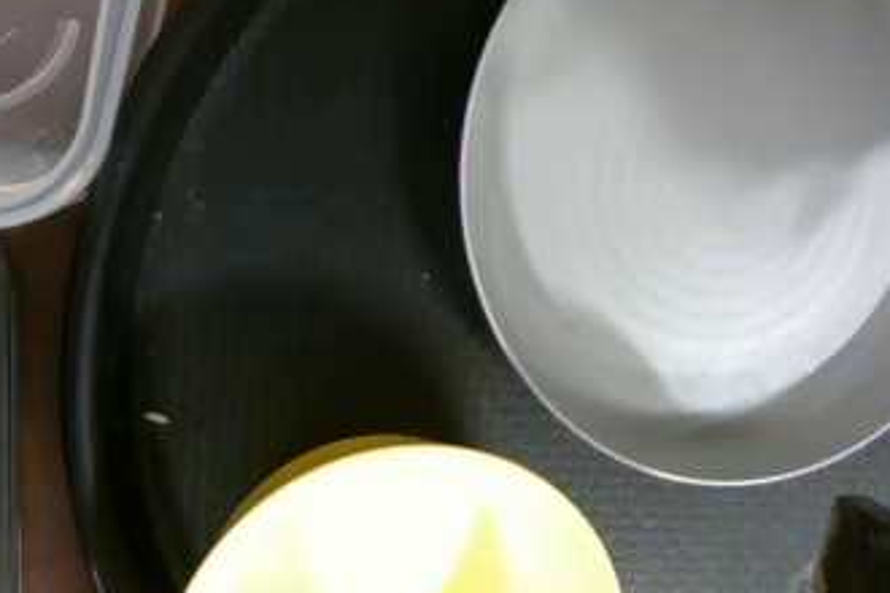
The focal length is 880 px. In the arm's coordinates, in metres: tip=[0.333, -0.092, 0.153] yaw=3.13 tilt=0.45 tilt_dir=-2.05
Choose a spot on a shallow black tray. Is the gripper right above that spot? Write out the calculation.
Shallow black tray: pixel (276, 314)
Going straight down, the gripper lands at: (278, 324)
Offset right in the image: about 0.000 m
Offset up in the image: about 0.003 m
Image right, in the arm's axes = (cos(yaw), sin(yaw)) = (cos(3.13), sin(3.13)) = (-1.000, 0.012)
Image up, in the arm's axes = (-sin(yaw), cos(yaw)) = (-0.012, -1.000)
Move = offset right * image right + offset up * image up = 0.000 * (-1.000, 0.012) + 0.003 * (-0.012, -1.000) = (0.000, -0.003) m
Goal = tip + move = (0.333, -0.092) + (0.000, -0.003) = (0.333, -0.095) m
Length of the move = sqrt(0.000^2 + (-0.003)^2) = 0.003 m
Lined up (within 0.02 m)? 0.003 < 0.02, so yes
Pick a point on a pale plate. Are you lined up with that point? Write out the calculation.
Pale plate: pixel (718, 187)
Going straight down, the gripper lands at: (278, 324)
Offset right in the image: about 0.140 m
Offset up in the image: about 0.041 m
Image right, in the arm's axes = (cos(yaw), sin(yaw)) = (cos(3.13), sin(3.13)) = (-1.000, 0.012)
Image up, in the arm's axes = (-sin(yaw), cos(yaw)) = (-0.012, -1.000)
Move = offset right * image right + offset up * image up = 0.140 * (-1.000, 0.012) + 0.041 * (-0.012, -1.000) = (-0.140, -0.039) m
Goal = tip + move = (0.333, -0.092) + (-0.140, -0.039) = (0.193, -0.131) m
Length of the move = sqrt((-0.140)^2 + (-0.039)^2) = 0.145 m
Lined up (within 0.02 m)? 0.145 >= 0.02, so no
